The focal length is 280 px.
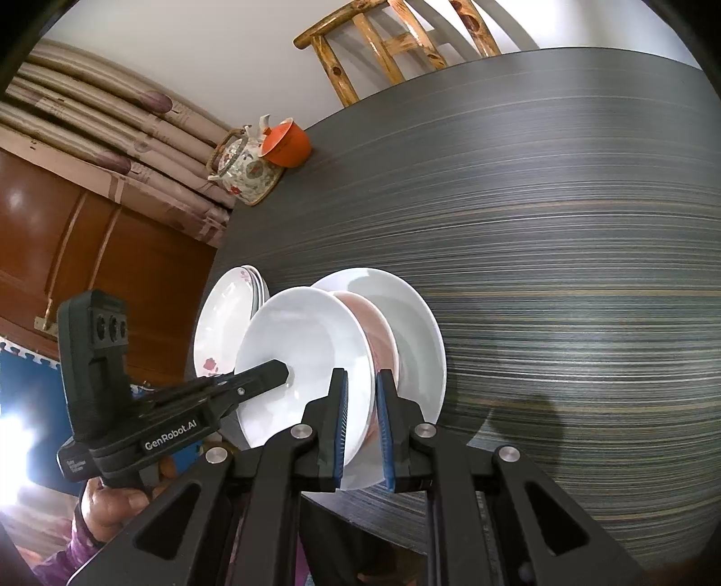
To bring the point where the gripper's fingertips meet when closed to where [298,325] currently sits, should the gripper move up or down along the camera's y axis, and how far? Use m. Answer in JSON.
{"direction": "up", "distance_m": 0.024}

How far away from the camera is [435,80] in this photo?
0.303 metres

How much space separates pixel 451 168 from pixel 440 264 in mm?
107

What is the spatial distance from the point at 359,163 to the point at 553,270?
10.79 inches

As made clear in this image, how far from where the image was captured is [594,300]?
137 mm

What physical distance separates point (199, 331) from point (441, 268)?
36.3 cm

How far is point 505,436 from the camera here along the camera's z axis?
0.150 m

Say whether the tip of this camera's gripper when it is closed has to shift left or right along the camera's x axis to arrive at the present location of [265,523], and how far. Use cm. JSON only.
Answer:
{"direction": "left", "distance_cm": 2.1}

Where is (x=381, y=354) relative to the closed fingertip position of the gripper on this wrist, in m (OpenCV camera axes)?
(0.010, -0.012, 0.011)

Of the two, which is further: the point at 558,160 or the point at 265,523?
the point at 558,160

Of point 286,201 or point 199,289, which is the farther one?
point 199,289

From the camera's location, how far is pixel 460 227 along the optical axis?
0.719 ft

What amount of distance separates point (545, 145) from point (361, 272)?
214 millimetres

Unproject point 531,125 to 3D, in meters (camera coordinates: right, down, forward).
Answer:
(0.174, -0.182, 0.197)

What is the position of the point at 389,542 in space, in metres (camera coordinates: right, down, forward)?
(0.024, 0.193, 0.165)

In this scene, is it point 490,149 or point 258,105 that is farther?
point 258,105

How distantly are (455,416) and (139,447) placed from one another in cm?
19.3

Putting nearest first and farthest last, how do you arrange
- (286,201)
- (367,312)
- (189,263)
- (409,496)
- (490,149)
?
(367,312) < (409,496) < (490,149) < (286,201) < (189,263)

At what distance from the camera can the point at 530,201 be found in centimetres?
18.5

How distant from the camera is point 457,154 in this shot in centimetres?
24.3

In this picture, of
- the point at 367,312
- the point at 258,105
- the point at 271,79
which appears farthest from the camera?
the point at 258,105

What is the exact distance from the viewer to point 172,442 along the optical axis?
102mm

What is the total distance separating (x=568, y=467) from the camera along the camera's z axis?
0.377ft

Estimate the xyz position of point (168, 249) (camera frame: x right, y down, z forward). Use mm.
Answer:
(-717, -209, 856)

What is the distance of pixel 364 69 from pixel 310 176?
0.387m

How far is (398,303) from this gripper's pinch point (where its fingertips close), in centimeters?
5.7

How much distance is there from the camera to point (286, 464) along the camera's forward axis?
0.064 metres
